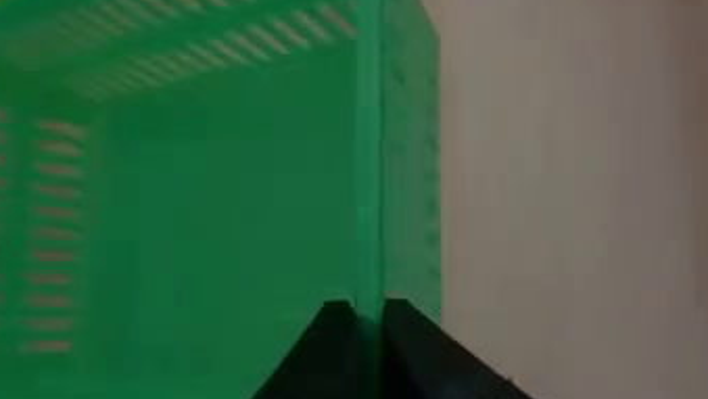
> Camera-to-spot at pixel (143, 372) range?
0.202m, roughly.
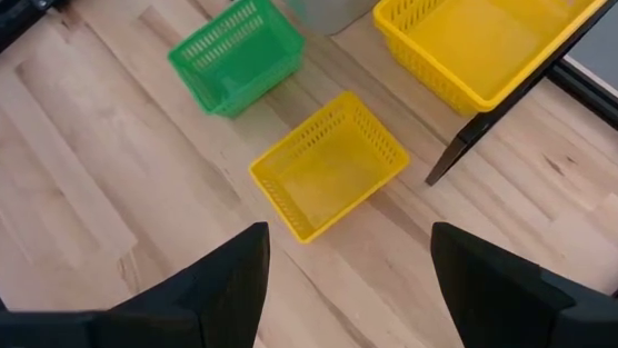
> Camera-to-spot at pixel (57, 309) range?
0.483m, roughly.
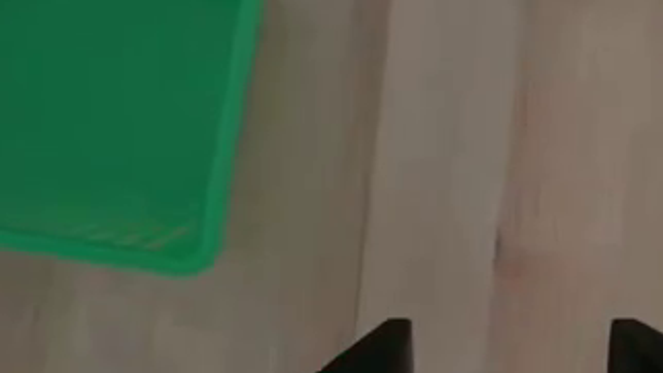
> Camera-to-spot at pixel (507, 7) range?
0.233m, roughly.
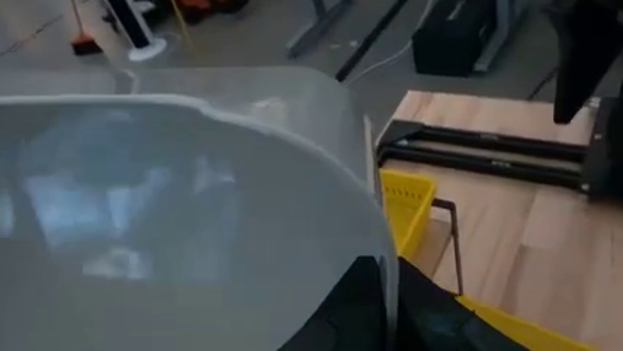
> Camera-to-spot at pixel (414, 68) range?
2.600m, roughly.
